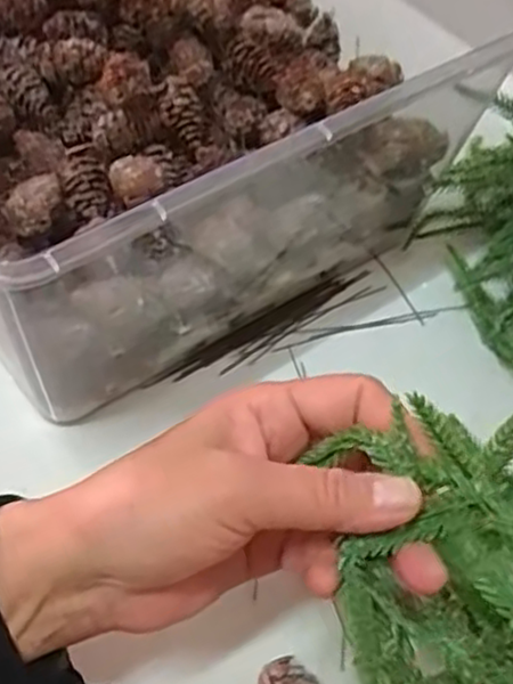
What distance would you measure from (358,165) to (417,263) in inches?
4.08

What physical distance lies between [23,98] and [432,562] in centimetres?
30.6

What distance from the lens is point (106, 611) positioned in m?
0.248

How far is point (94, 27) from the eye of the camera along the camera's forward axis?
433 mm

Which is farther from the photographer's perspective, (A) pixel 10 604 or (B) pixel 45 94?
(B) pixel 45 94

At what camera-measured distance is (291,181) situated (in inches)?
15.52

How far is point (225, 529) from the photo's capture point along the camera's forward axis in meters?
0.235

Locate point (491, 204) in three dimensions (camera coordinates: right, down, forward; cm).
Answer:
(14.0, -8.0, 49.4)

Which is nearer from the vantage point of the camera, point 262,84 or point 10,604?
point 10,604

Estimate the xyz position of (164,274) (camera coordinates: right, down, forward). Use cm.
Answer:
(-4.4, -3.1, 37.5)

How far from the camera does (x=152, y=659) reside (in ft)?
1.070

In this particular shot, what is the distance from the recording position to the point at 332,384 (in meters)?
0.273

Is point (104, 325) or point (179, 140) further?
point (179, 140)

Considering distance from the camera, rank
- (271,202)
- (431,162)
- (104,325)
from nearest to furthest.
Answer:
1. (104,325)
2. (271,202)
3. (431,162)

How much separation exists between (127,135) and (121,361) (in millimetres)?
110

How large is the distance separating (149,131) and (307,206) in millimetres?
85

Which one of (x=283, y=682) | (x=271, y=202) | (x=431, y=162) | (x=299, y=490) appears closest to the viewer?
(x=299, y=490)

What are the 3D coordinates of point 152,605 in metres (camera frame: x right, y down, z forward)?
(-0.035, 0.088, 0.251)

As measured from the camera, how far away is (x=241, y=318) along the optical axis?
0.421 m

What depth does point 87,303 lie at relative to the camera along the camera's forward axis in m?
0.339

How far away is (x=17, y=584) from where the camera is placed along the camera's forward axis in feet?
0.802

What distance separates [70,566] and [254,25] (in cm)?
31.5
